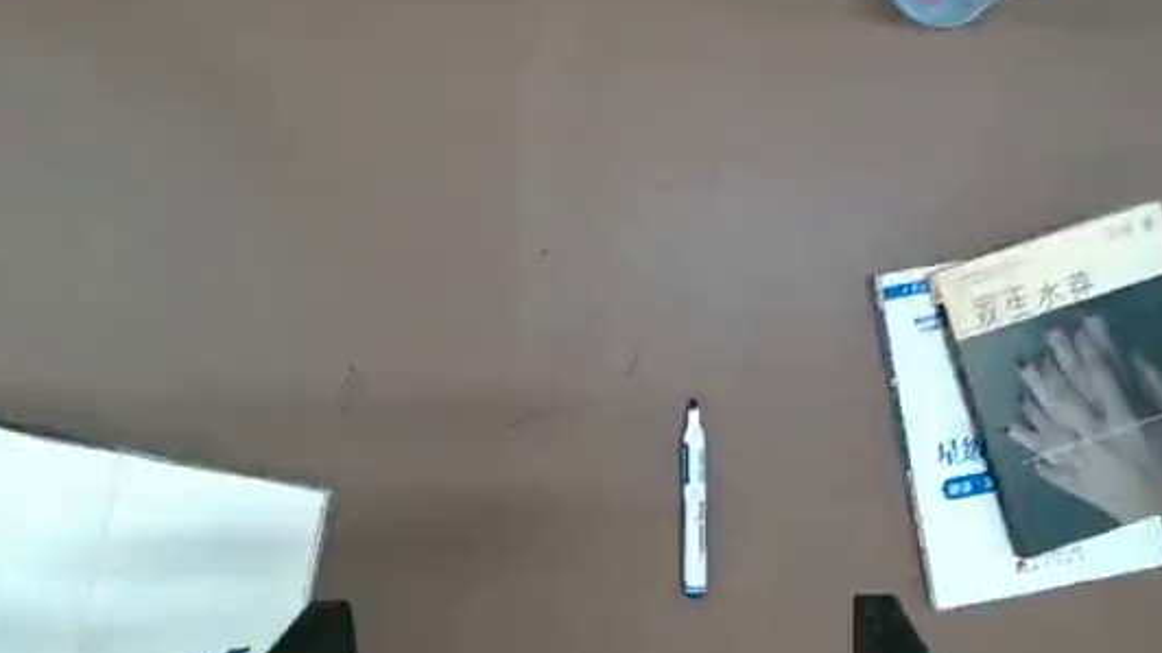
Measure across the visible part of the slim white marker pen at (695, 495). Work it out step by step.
True size ≈ 13.5 cm
Edges: (695, 400), (695, 597)
Size in the image = 597 - 400 = 197 px
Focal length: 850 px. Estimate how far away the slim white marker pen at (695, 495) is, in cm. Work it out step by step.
Depth = focal length · true size / size in the image = 850 · 13.5 / 197 = 58.2 cm
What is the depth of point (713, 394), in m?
0.59
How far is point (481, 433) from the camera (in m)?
0.59
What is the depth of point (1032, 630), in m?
0.60
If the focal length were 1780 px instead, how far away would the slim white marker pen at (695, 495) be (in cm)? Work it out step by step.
Depth = focal length · true size / size in the image = 1780 · 13.5 / 197 = 122.0 cm
